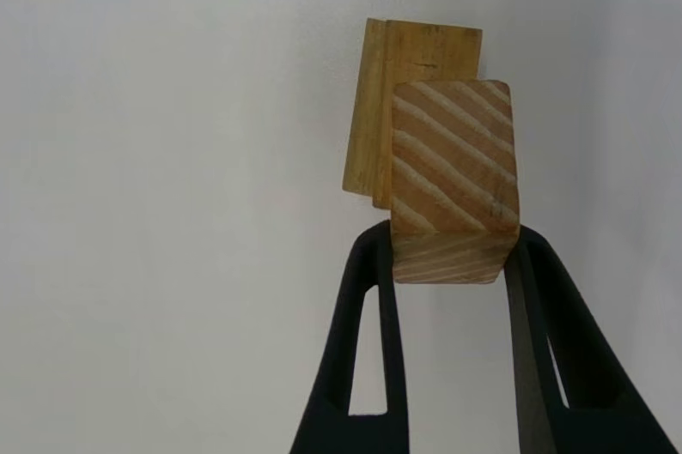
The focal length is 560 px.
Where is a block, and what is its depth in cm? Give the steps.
Position in the image: (453, 140)
Opposite edges: (453, 81), (455, 282)
Size in pixels = sqrt((455 - 453)^2 + (282 - 81)^2) = 201 px
Actual size ≈ 4.3 cm
Distance = focal length * actual size / size in pixels = 560 * 4.3 / 201 = 12.0 cm
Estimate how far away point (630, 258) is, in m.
0.244
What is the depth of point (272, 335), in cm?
26.1
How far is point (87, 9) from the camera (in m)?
0.206
